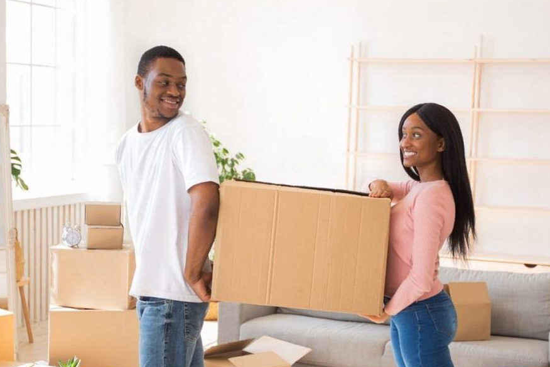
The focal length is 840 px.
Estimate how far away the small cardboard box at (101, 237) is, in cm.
341.8
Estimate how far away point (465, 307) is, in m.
3.887
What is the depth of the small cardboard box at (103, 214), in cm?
345.9
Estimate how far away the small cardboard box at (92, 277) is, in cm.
340.2
